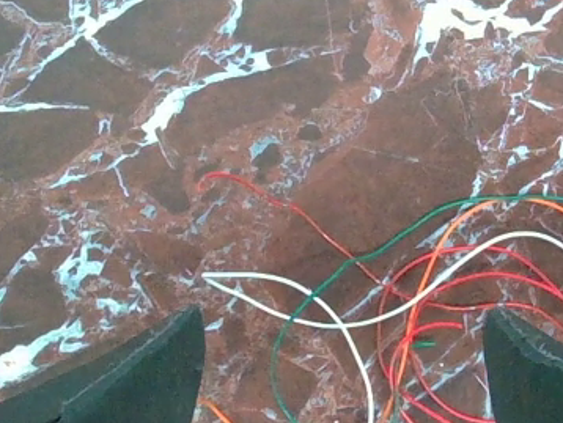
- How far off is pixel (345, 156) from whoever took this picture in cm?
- 34cm
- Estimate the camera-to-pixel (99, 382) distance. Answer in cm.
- 10cm
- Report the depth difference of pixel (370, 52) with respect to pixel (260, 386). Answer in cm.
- 6cm
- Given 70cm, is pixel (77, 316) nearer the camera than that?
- yes
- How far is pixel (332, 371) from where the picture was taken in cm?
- 30cm
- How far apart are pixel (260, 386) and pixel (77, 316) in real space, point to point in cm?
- 10cm
